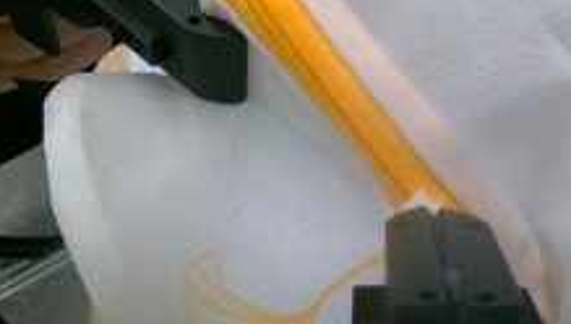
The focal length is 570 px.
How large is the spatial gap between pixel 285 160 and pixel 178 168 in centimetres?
2.6

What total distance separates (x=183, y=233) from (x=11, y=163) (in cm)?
186.6

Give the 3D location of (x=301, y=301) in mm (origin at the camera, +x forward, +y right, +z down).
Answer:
(123, 4, 31)

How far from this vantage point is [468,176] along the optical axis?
0.110 metres

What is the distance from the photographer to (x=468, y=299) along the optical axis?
7.4 centimetres

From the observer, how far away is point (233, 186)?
145mm

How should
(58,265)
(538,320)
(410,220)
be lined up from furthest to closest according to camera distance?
(58,265), (410,220), (538,320)

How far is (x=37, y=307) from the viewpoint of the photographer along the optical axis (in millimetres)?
1349

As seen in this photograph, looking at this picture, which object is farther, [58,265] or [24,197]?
[24,197]

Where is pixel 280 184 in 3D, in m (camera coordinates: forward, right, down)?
(0.144, -0.001, 0.006)

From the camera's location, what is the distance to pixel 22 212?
1637 mm

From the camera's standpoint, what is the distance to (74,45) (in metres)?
0.222

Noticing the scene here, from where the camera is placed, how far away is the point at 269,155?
0.148 metres

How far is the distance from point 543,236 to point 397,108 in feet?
0.140

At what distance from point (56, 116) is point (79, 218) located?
0.027 meters

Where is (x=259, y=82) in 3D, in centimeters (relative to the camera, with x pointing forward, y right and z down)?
(14.9, -0.6, -2.0)

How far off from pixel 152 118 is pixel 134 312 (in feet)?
0.158

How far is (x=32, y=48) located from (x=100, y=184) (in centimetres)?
9.8

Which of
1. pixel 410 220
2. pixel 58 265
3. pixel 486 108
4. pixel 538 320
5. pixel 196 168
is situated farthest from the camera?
pixel 58 265

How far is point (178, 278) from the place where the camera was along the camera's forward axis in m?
0.138

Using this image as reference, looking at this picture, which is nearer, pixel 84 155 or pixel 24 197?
pixel 84 155

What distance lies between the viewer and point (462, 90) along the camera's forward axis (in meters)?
0.128

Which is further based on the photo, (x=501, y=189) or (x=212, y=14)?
(x=212, y=14)
